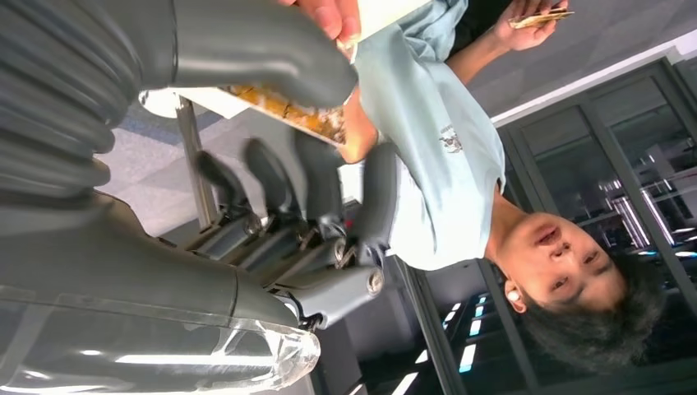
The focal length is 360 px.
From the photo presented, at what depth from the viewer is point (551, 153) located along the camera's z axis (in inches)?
132.79

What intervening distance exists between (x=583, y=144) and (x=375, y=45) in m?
3.500

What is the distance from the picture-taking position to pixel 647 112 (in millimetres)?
3219

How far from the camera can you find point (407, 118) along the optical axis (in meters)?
0.585

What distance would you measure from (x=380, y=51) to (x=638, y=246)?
12.170 feet

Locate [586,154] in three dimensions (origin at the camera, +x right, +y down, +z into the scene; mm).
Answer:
(2264, -454, 3319)

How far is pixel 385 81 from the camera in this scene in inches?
23.38

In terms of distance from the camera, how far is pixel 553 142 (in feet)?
11.048

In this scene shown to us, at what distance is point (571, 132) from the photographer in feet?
10.951

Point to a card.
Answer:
(287, 111)

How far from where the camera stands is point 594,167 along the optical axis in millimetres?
3308

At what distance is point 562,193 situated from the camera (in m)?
3.359

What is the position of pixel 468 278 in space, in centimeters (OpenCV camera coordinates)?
(116.5, 73.0, 338.1)
